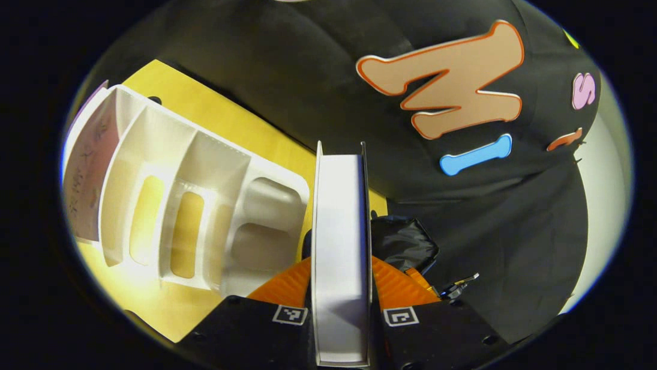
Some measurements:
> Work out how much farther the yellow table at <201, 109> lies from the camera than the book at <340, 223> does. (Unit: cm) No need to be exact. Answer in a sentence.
It's 28 cm farther away.
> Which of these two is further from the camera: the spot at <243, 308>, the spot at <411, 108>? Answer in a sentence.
I think the spot at <411, 108>.
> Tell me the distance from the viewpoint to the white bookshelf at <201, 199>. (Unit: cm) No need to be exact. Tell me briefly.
34 cm from the camera.
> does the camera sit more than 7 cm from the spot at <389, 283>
yes
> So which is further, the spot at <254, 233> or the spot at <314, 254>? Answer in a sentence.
I'd go with the spot at <254, 233>.
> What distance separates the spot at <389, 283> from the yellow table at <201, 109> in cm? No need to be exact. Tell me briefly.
57 cm or so.
